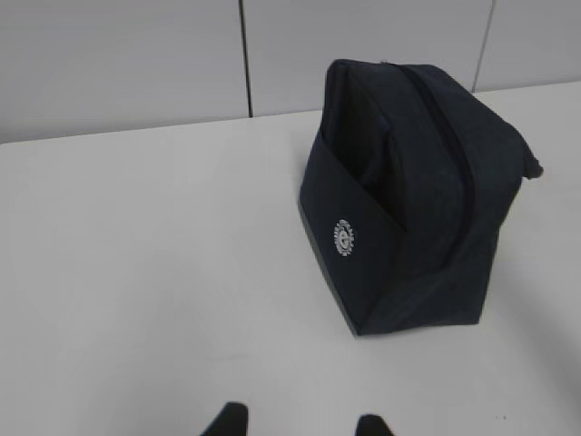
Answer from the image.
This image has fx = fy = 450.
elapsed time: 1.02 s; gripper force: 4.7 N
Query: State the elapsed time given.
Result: 1.02 s
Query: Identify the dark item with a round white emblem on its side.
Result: It is a dark fabric item, possibly a bag or a folded garment.
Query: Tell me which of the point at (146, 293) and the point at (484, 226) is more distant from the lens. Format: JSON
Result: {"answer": "point at (146, 293)"}
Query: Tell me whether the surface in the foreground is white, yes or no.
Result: Yes, it is white.
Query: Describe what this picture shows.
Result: A dark fabric item with a round white logo stands on a plain white surface, with the dark tips of a gripper at the bottom edge.
